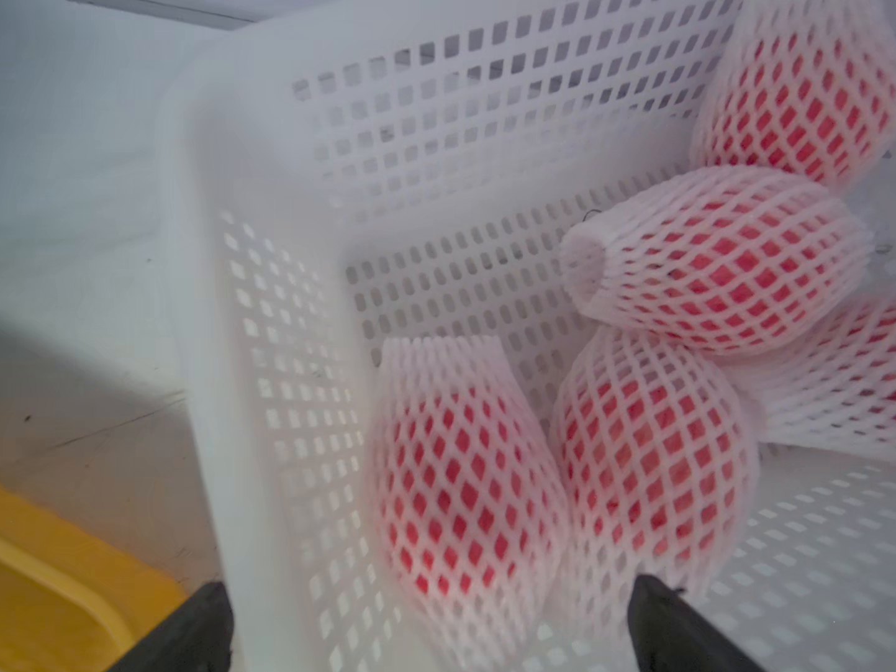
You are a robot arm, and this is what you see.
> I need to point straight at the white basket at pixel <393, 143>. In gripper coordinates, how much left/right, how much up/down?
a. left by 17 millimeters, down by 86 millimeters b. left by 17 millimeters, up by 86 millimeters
b
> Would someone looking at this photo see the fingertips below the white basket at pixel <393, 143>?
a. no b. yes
b
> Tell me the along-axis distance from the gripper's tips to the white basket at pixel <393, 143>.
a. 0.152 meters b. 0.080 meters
a
